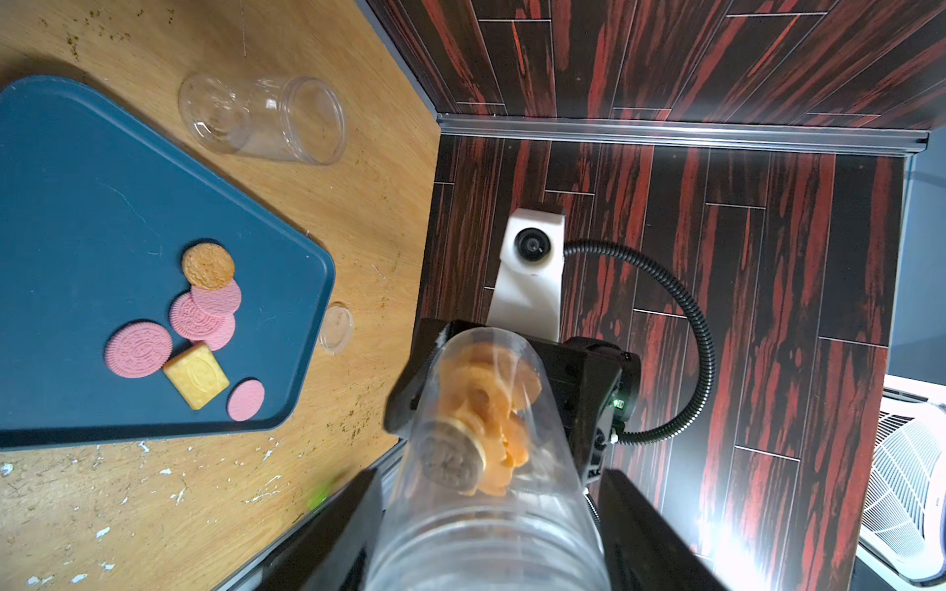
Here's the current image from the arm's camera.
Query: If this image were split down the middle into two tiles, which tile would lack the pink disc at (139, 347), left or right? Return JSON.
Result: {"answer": "right"}
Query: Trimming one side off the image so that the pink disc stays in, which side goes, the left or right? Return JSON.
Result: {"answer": "right"}
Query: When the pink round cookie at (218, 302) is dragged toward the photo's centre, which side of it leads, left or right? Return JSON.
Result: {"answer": "right"}
